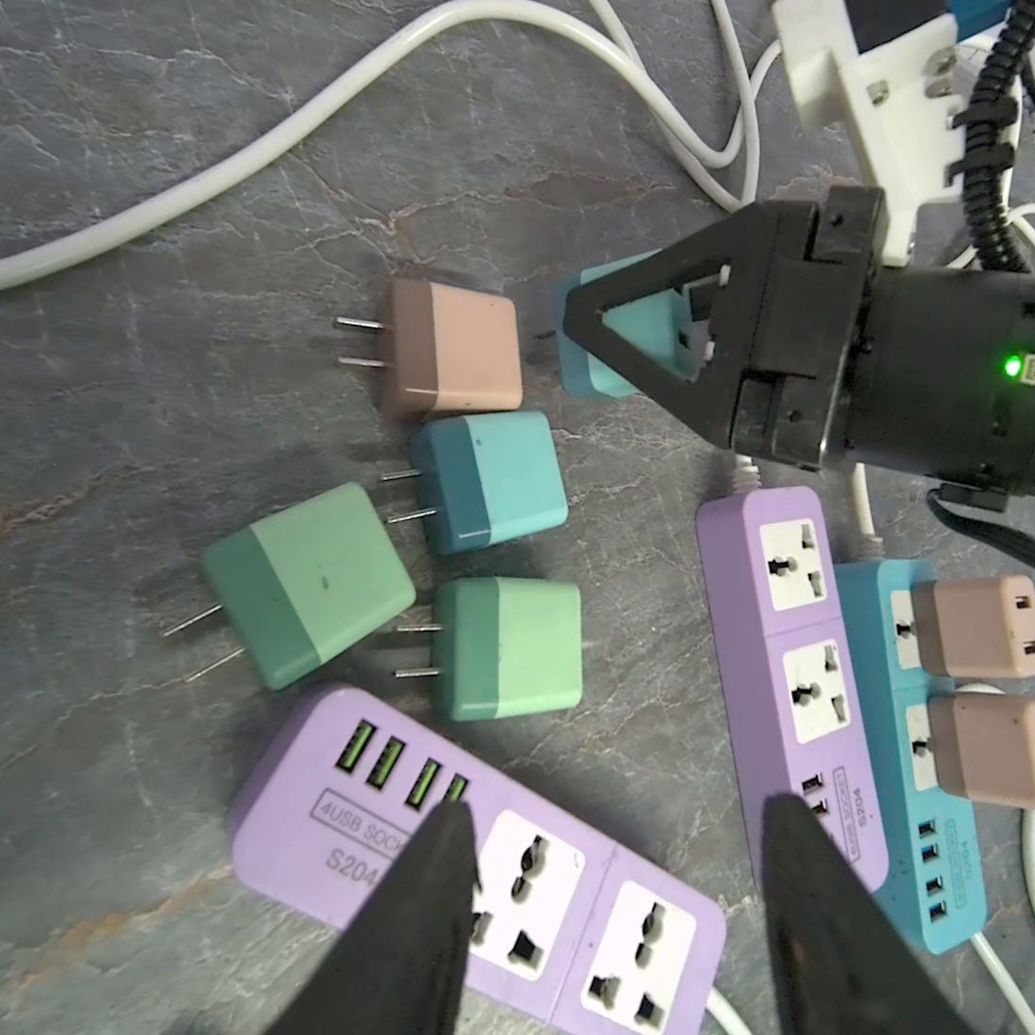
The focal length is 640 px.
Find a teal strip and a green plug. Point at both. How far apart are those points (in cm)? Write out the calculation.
Teal strip: pixel (954, 888), depth ~ 28.5 cm
Green plug: pixel (310, 585), depth ~ 17.9 cm
Offset across the image ~ 27.9 cm
Depth offset = 28.5 - 17.9 = 10.6 cm
Distance = sqrt(offset across the image**2 + depth offset**2) = sqrt(27.9**2 + 10.6**2) = 29.8 cm
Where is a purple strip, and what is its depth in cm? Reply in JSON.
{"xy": [328, 802], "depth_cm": 16.7}
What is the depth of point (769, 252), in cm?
17.6
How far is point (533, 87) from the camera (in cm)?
29.0
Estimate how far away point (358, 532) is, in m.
0.189
